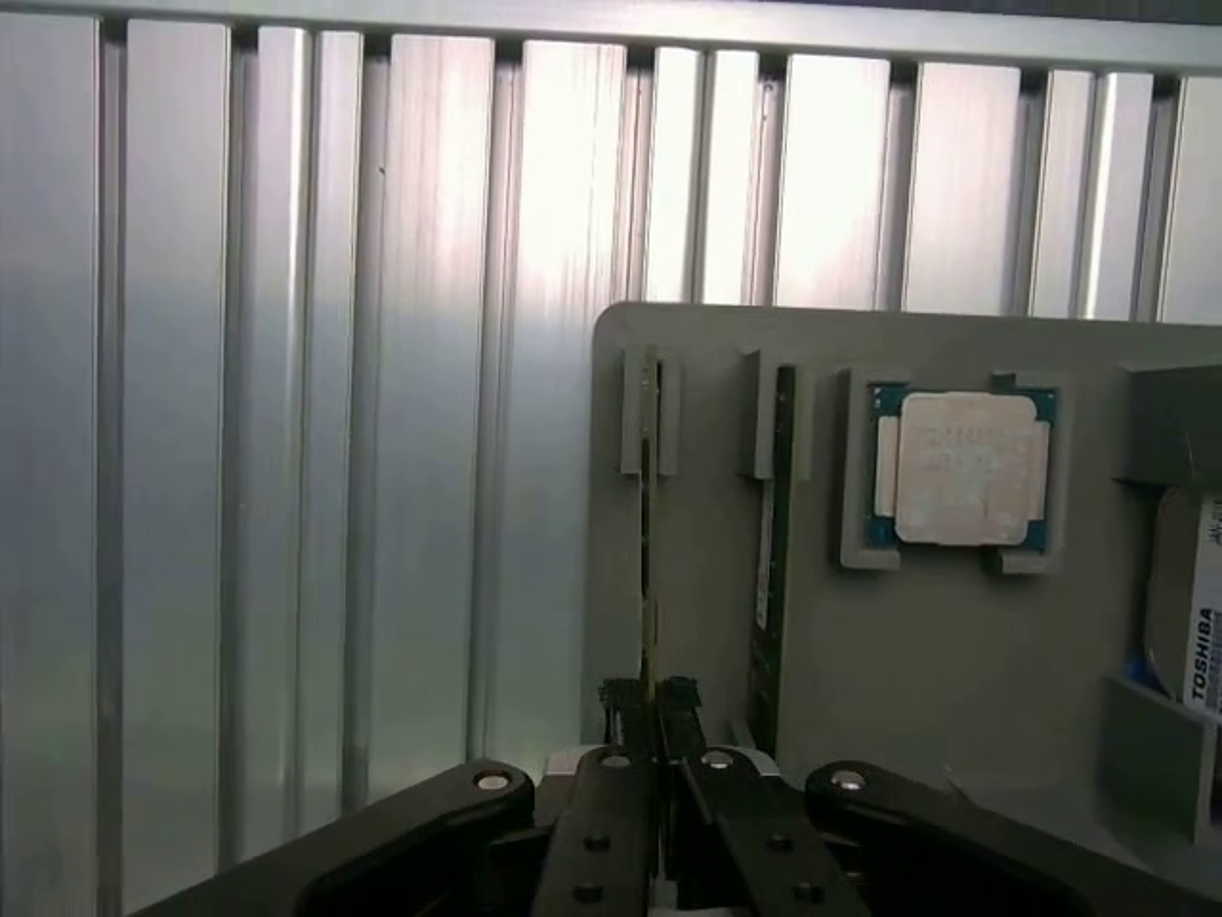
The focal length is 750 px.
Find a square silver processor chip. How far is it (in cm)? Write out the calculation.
Position in the image: (961, 478)
Endpoints: (876, 465), (1044, 472)
Size in pixels = sqrt((1044 - 876)^2 + (472 - 465)^2) = 168 px
Physical size: about 4.8 cm
Depth = focal length * physical size / size in pixels = 750 * 4.8 / 168 = 21.4 cm
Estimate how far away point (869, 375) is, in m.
0.215
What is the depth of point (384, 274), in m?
0.230
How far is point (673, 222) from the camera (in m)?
0.228
